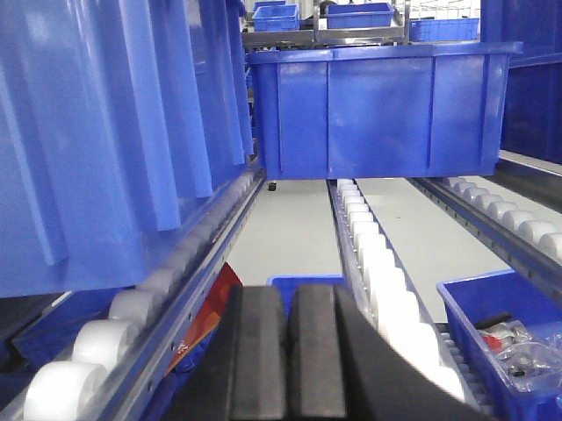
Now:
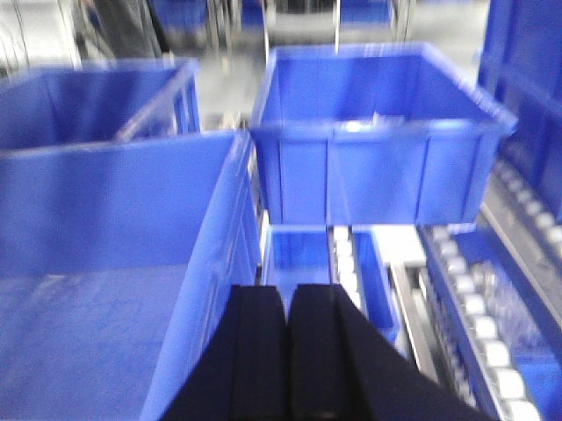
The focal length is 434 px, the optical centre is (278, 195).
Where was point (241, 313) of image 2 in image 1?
on the gripper
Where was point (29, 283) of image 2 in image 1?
out of view
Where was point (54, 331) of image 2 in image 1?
out of view
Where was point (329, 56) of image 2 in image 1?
hidden
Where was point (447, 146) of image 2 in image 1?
[454, 70]
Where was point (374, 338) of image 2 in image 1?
on the gripper
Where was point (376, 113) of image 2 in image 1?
hidden
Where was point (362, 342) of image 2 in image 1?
on the gripper
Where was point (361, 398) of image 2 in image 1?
on the gripper
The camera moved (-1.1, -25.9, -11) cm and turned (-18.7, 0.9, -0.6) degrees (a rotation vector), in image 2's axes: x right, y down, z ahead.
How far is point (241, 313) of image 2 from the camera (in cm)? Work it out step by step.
Same point in image 1: it moves with the camera, so can't triangulate
Depth by eye ≈ 10.6 cm
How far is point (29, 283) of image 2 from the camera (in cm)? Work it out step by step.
Same point in image 1: out of view, so can't triangulate
Depth by eye ≈ 52.4 cm
